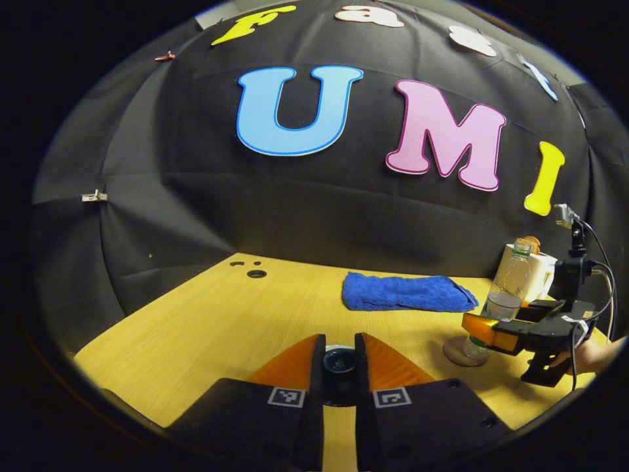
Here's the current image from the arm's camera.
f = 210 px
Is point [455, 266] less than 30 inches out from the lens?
Yep
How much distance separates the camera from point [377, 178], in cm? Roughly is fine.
About 48 centimetres
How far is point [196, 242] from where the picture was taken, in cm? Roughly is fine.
About 62 centimetres
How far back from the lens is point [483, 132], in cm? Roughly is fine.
About 36 centimetres
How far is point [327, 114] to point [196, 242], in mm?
About 586 millimetres
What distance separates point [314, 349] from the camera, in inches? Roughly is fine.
About 5 inches
